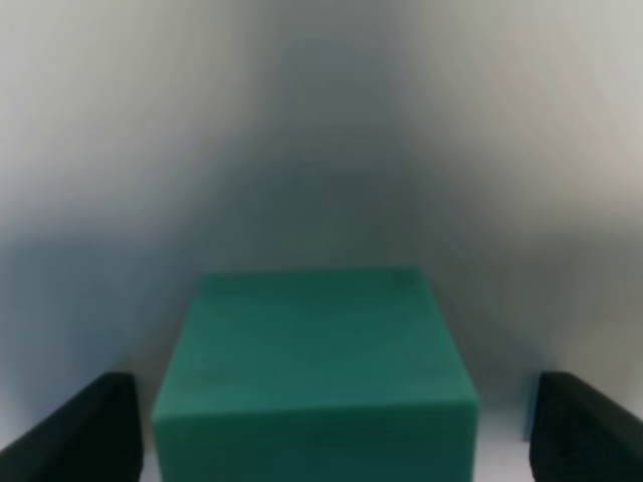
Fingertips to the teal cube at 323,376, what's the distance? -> Roughly 0.043 m.
